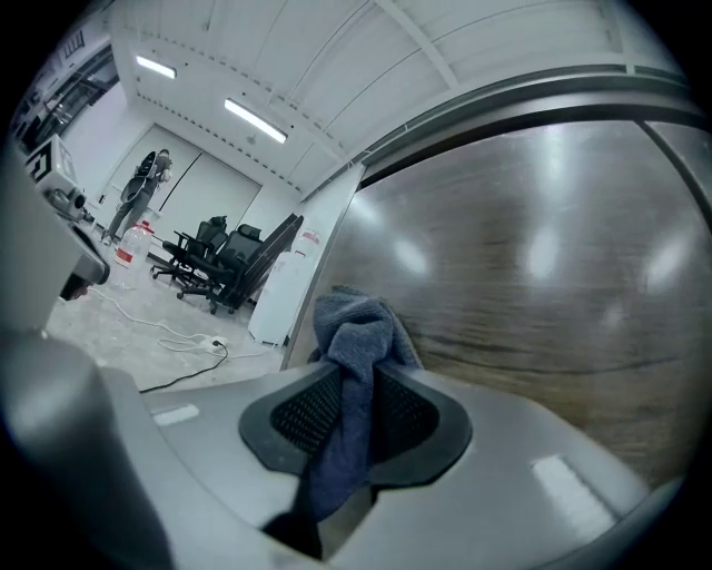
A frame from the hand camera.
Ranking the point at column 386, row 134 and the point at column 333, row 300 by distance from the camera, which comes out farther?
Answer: The point at column 386, row 134.
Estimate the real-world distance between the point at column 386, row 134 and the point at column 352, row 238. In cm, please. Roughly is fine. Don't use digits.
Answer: Two hundred thirty centimetres.
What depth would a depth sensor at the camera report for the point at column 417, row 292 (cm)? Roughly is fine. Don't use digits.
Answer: Eleven centimetres.
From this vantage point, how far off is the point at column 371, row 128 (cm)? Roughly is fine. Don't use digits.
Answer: One hundred seventy-five centimetres.
